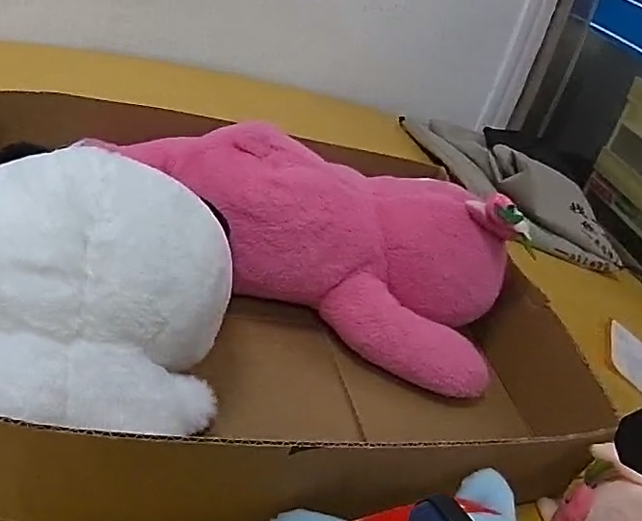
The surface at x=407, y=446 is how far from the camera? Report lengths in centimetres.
Roughly 26.6cm.
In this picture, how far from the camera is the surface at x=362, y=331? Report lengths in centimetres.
Roughly 41.2cm.
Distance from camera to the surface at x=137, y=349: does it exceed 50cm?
No.
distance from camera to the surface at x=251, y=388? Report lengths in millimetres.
Roughly 365mm.
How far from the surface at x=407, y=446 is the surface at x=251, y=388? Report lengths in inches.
Roughly 5.2in.
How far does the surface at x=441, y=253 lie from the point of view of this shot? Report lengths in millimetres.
Roughly 434mm.
